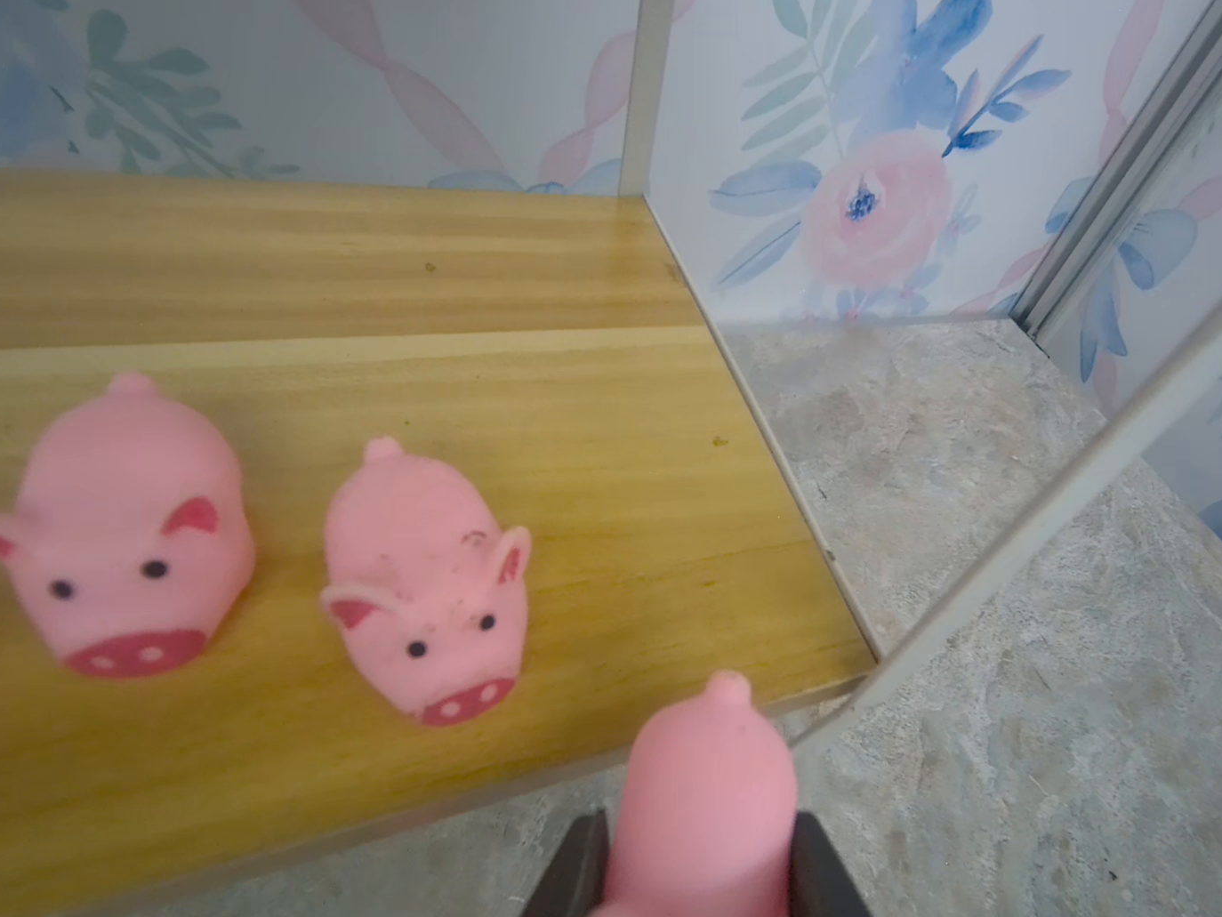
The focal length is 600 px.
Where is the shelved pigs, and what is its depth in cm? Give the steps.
Location: (424, 584)
Edges: (329, 506), (521, 669)
Apparent size = sqrt((521 - 329)**2 + (669 - 506)**2) = 252 px
True size ~ 4.4 cm
Depth = focal length * true size / apparent size = 600 * 4.4 / 252 = 10.5 cm
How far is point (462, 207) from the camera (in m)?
0.212
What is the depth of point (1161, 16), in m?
0.450
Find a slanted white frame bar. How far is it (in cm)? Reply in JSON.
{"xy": [1147, 424], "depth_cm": 7.6}
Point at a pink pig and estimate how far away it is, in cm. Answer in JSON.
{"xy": [707, 768], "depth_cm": 8.4}
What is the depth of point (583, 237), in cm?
21.8
